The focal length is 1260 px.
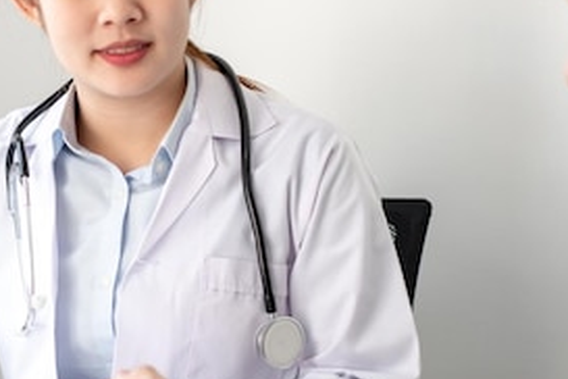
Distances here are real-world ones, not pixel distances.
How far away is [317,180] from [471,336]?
0.67 m

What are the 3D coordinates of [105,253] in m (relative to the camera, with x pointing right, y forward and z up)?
(-0.22, 1.58, -0.08)

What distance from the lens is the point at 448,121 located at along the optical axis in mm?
2108

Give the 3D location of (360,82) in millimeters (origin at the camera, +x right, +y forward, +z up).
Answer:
(135, 2249, 190)

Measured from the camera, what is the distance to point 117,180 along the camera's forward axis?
162 centimetres

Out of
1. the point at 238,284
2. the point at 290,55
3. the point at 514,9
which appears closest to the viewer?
the point at 238,284

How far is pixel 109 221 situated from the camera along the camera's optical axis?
160 cm

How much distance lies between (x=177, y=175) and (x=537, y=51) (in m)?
0.68

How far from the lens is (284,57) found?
240 centimetres

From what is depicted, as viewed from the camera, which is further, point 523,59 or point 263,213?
point 523,59

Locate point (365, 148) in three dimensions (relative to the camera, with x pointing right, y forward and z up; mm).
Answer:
(143, 2268, 73)

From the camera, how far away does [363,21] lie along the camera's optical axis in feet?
7.31

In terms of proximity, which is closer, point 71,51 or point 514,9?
point 71,51

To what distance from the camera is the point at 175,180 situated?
156 centimetres

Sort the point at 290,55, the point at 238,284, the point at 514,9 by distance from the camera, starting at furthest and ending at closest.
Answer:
the point at 290,55 → the point at 514,9 → the point at 238,284

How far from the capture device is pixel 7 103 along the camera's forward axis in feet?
8.86

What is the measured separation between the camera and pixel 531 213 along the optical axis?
200 centimetres

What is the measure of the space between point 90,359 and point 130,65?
14.5 inches

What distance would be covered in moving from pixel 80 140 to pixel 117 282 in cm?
24

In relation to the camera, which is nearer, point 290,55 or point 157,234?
point 157,234

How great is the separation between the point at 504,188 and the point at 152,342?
74 centimetres

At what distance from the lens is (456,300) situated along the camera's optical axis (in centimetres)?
214

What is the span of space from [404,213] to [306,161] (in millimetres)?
330
